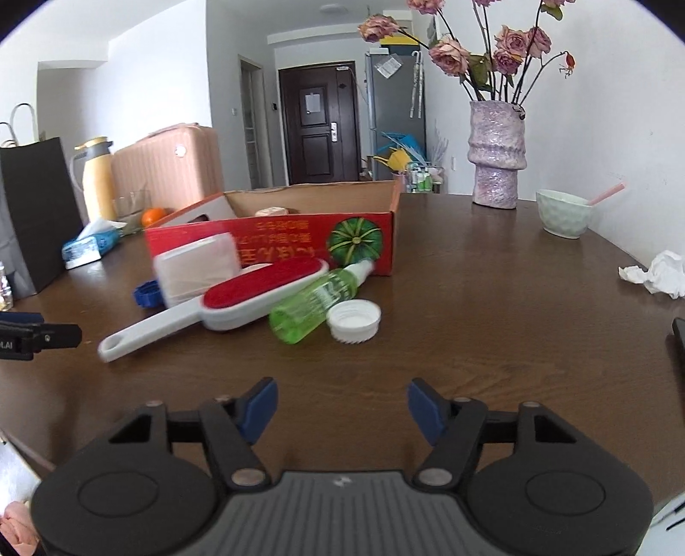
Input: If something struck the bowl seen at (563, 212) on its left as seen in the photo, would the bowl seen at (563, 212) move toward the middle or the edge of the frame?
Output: the edge
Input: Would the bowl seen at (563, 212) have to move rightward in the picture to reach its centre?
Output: no
